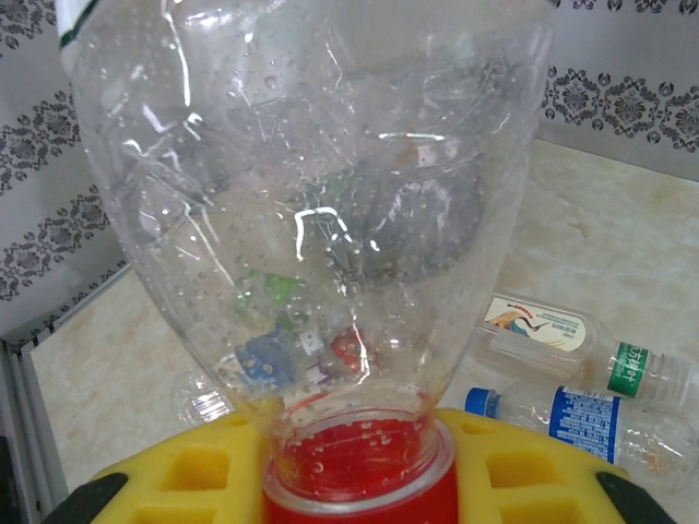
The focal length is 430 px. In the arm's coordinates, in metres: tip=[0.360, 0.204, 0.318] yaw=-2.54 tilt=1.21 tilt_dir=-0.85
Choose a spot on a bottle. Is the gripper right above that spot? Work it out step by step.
Bottle: pixel (644, 437)
Spot straight below the gripper: below the image
Error right in the image ~ 0.126 m
Error up in the image ~ 0.070 m
Image right, in the arm's axes = (cos(yaw), sin(yaw)) = (cos(-2.54), sin(-2.54)) = (-0.824, -0.566)
Image up, in the arm's axes = (-sin(yaw), cos(yaw)) = (0.566, -0.824)
Move = error right * image right + error up * image up = 0.126 * (-0.824, -0.566) + 0.070 * (0.566, -0.824) = (-0.064, -0.129) m
New position = tip + move = (0.360, 0.204) + (-0.064, -0.129) = (0.296, 0.075) m
Length of the move = sqrt((-0.064)**2 + (-0.129)**2) = 0.144 m
Lined up (within 0.02 m)? 0.144 >= 0.02, so no
